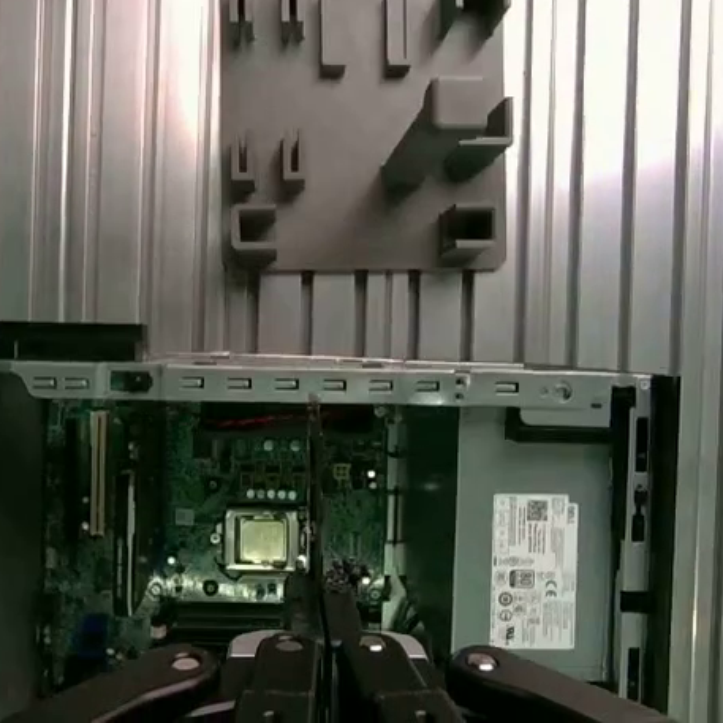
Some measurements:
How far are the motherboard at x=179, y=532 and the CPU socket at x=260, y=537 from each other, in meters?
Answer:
About 0.06m
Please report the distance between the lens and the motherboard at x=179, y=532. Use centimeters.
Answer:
About 45cm
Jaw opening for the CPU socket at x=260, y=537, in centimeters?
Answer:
About 5cm
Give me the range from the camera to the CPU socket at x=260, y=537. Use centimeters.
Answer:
About 45cm
